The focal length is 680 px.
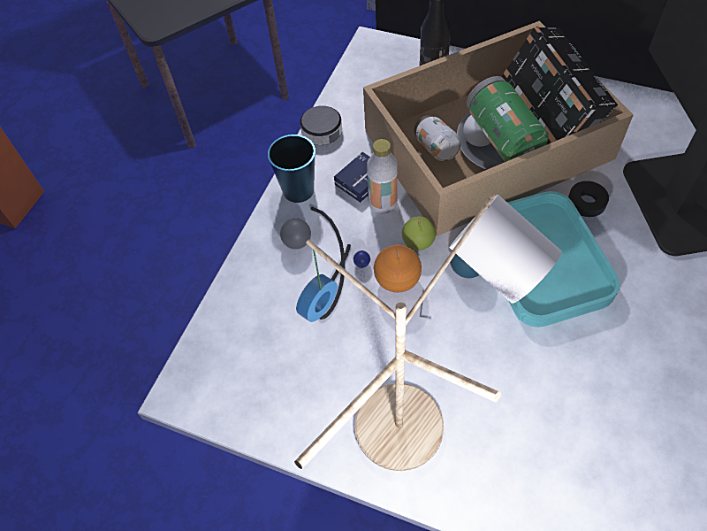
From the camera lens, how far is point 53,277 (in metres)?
2.09

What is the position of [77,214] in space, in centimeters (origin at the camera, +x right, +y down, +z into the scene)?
(-89.9, -16.5, 222.3)

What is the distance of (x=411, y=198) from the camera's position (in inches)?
51.58

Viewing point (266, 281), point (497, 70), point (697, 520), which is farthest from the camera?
point (497, 70)

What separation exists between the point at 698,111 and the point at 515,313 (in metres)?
0.47

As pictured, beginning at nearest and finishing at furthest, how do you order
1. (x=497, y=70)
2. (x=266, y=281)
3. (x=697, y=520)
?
(x=697, y=520) → (x=266, y=281) → (x=497, y=70)

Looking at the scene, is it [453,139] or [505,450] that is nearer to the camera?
[505,450]

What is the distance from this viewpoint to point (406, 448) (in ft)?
3.40

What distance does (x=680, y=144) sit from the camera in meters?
1.35

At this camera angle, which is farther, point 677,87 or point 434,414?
point 677,87

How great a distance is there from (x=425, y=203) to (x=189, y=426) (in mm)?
561

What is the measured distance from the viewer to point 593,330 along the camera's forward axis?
1.14 metres

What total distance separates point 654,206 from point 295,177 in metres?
0.66

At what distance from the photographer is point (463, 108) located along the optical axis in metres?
1.43

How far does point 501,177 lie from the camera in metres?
1.20

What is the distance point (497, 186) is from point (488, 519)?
1.841ft

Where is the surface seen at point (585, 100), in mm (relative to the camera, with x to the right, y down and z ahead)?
(401, -285, 1181)

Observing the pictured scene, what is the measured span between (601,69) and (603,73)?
1.3cm

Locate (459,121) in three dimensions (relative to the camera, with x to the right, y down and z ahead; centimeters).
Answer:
(22.0, -29.7, 141.0)

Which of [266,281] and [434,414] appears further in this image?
[266,281]

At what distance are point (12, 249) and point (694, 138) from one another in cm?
194.3

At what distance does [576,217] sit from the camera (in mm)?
1237

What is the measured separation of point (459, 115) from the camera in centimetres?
142.0
